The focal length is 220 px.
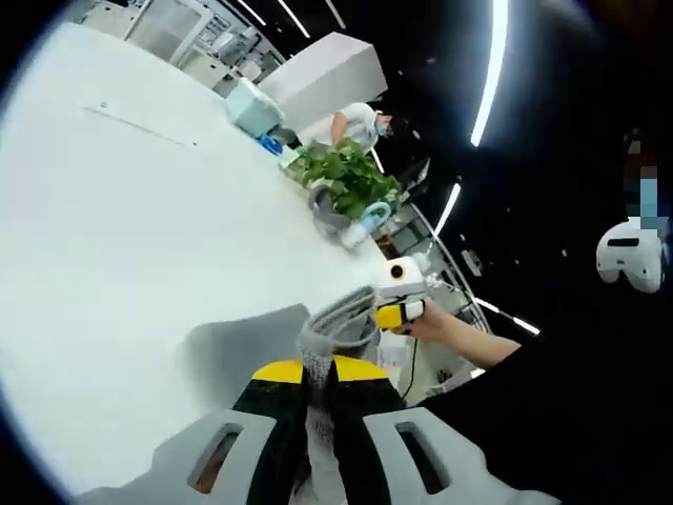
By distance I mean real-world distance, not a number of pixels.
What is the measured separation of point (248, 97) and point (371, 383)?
0.807m

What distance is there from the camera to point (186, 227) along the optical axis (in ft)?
0.686

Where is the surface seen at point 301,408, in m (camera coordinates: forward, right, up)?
(0.067, -0.010, -0.055)

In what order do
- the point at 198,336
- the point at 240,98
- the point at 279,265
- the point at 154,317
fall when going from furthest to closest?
the point at 240,98 > the point at 279,265 > the point at 198,336 > the point at 154,317

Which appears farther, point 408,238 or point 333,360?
point 408,238

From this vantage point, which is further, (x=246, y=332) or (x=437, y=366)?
(x=437, y=366)

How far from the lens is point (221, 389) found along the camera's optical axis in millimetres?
134

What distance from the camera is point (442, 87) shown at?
80.09 inches

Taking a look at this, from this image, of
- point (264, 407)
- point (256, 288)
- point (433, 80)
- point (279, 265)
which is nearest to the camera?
point (264, 407)

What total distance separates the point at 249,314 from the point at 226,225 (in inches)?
5.12

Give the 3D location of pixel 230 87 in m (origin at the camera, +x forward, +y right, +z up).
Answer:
(1.880, -1.142, 1.980)

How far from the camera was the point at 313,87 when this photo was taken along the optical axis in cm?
249.7

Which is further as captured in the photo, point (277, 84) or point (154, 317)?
point (277, 84)

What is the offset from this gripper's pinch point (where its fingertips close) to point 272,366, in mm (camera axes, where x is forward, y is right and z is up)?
(-32, -23, -1)

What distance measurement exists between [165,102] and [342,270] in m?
0.606

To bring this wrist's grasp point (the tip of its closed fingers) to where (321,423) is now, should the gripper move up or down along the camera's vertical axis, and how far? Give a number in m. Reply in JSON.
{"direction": "down", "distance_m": 0.034}

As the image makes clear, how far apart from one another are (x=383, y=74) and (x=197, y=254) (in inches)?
158.25

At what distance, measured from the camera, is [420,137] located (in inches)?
140.52

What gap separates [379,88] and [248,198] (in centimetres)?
389.6

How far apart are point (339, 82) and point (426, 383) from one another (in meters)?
5.175

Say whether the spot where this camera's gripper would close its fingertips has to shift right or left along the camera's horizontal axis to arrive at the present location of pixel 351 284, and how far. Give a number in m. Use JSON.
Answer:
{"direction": "right", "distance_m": 0.066}

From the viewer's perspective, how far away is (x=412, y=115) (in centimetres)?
319.5

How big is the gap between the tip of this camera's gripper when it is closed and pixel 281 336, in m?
0.130

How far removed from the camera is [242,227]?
0.309m

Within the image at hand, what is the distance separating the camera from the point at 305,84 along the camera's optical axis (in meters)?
2.433

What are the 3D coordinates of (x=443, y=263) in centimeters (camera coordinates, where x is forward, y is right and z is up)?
(594.5, 340.5, -22.0)

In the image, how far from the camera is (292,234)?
45.8 centimetres
